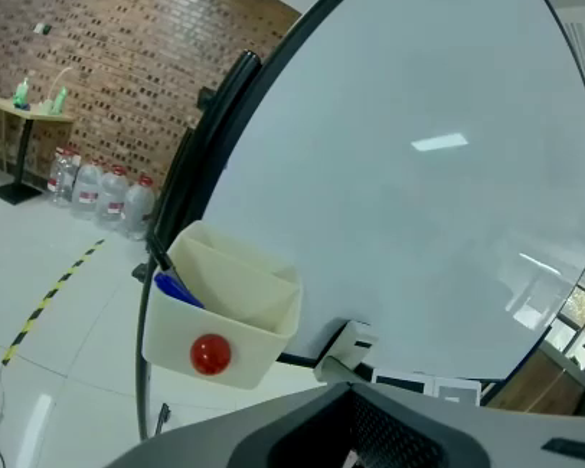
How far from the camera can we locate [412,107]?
0.23 metres

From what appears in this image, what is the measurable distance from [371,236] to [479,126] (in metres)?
0.24

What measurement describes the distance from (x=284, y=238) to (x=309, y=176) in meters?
0.08

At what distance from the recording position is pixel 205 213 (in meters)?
0.25

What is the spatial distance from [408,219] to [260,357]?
0.25 m

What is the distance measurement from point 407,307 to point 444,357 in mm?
244

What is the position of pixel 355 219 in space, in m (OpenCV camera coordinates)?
(0.077, -0.019, 0.266)

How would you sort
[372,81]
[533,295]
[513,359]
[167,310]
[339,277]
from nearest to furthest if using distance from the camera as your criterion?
[167,310] < [372,81] < [339,277] < [533,295] < [513,359]

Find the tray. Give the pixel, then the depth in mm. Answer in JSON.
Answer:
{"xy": [234, 287], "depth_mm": 235}

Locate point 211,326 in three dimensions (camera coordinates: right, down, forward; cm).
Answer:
(-7.3, 7.7, 18.1)

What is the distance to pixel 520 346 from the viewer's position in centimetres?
45.6

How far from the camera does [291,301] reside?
0.24 metres

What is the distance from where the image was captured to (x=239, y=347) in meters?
0.19

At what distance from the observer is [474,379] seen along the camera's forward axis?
1.493 feet

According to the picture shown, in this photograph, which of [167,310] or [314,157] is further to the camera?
[314,157]

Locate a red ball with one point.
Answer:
(212,354)

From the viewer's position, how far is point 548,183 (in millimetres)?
267

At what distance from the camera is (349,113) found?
0.23 metres

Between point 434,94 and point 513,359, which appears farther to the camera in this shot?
point 513,359
